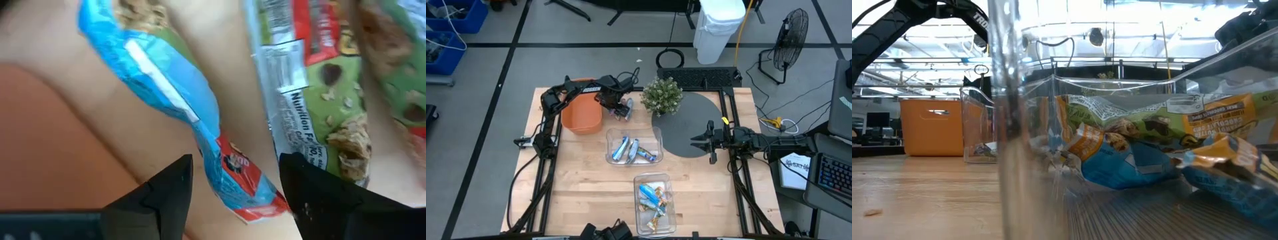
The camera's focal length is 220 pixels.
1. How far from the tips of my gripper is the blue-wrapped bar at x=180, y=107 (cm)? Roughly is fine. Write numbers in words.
Four centimetres
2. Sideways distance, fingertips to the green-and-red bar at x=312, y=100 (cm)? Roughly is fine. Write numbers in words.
Right three centimetres
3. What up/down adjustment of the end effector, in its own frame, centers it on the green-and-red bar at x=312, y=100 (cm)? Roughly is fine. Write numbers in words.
Up three centimetres
